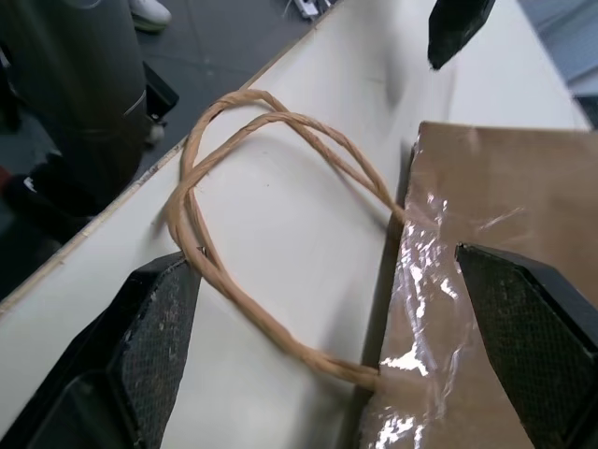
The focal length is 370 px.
Question: Camera distance of the spot at (x=198, y=131)? In mm, please. A rough figure will do. Reply in plain English.
Answer: The camera is separated from the spot at (x=198, y=131) by 119 millimeters.

Question: From where this photo was taken, how far away is the spot @ (x=250, y=307)? In mm, please. A rough figure will do. Reply in plain English.
Answer: The range from the camera to the spot @ (x=250, y=307) is 108 millimeters.

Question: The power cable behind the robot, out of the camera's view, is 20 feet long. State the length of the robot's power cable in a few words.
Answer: 20 feet

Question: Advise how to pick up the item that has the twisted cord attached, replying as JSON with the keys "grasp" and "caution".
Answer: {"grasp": "Close the fingers around the looped cord and lift slowly", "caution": "Make sure the cord is held securely before lifting, and avoid jerking it"}

Question: What distance is the bag @ (x=505, y=215) from the camera at? In mm, please. A rough figure will do. Reply in plain English.
Answer: The bag @ (x=505, y=215) appears at a camera distance of 156 millimeters.

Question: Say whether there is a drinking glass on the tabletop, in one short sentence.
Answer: No, there is no drinking glass on the tabletop.

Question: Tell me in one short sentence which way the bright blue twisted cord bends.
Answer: The twisted cord is tan rather than bright blue, and it loops out to the left from the brown item.

